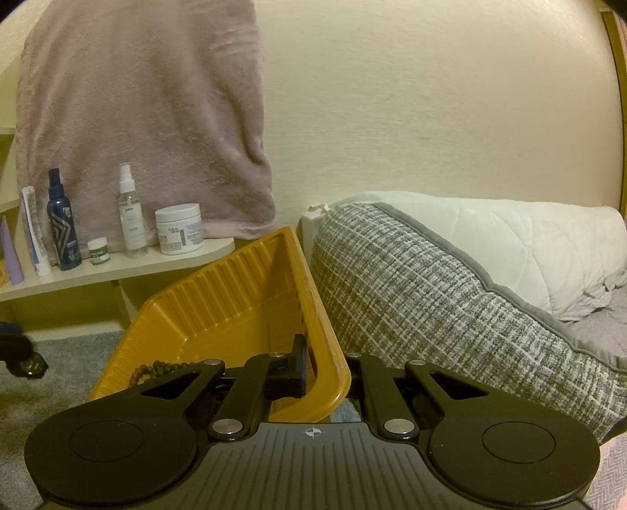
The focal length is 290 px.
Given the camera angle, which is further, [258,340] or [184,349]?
[184,349]

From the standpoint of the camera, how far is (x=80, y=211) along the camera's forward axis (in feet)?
1.097

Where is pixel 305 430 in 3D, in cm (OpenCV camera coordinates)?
(-0.2, 3.4, 5.6)

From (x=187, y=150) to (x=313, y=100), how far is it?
22.2cm

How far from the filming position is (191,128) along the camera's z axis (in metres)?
0.347

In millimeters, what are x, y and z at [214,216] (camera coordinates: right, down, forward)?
(-145, -81, 408)

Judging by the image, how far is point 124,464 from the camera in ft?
0.127

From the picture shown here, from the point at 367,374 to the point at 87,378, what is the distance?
0.342 meters

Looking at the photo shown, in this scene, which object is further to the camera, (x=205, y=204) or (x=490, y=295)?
(x=205, y=204)

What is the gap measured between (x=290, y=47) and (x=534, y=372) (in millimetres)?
529

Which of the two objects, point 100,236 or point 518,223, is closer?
point 100,236

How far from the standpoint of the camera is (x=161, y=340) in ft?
0.893

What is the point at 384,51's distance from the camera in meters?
0.421

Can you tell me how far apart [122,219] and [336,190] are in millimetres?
348

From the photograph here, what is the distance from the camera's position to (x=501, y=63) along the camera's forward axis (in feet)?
1.576

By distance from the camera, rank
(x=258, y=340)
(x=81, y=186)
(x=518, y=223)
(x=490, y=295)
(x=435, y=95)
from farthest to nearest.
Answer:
(x=435, y=95) → (x=518, y=223) → (x=81, y=186) → (x=258, y=340) → (x=490, y=295)

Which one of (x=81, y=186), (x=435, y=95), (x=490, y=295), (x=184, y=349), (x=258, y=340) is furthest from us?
(x=435, y=95)

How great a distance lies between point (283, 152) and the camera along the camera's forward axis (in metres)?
0.449

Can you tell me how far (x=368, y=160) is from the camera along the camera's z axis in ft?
1.621

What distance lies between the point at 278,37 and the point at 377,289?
433mm

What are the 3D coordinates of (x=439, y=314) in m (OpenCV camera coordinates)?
(0.094, 0.031, 0.204)

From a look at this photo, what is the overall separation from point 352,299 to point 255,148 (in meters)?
0.260

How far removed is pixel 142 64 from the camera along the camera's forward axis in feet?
0.942
